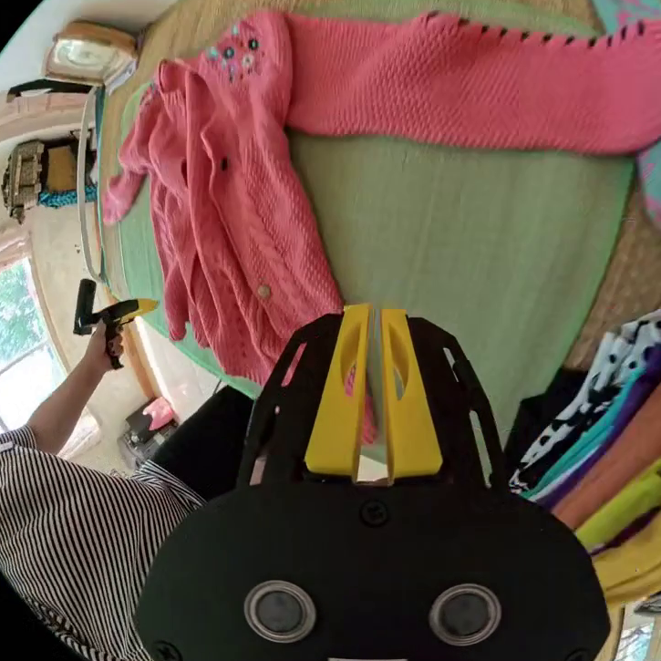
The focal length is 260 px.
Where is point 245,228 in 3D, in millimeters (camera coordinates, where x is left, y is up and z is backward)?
(135, 154, -371)

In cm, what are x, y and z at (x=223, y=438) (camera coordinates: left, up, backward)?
(26.9, -26.2, -58.5)

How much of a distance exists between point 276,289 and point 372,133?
0.841 ft

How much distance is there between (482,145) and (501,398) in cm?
30.8

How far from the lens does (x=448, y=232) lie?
24.1 centimetres

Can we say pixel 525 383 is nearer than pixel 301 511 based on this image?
No

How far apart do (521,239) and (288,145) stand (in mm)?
296

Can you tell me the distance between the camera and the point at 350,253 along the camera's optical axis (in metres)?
0.313

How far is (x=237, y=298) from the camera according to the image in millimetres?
416

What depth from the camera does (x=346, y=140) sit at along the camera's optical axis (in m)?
0.250

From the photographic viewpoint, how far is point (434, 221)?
24.4 cm

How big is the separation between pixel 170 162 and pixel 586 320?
2.286 feet

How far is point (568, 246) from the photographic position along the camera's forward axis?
0.176 m

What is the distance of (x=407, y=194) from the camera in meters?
0.246

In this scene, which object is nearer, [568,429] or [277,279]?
[568,429]

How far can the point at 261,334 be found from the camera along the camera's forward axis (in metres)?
0.423

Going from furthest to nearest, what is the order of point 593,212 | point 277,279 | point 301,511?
point 277,279
point 593,212
point 301,511

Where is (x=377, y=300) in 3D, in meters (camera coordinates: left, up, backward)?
(-0.060, 0.038, -0.321)

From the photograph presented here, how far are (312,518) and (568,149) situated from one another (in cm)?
32.3

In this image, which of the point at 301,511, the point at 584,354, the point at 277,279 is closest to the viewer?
the point at 301,511

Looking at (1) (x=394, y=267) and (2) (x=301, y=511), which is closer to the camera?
(2) (x=301, y=511)

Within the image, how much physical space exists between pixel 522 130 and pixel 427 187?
0.387 feet

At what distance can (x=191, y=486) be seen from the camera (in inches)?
18.25
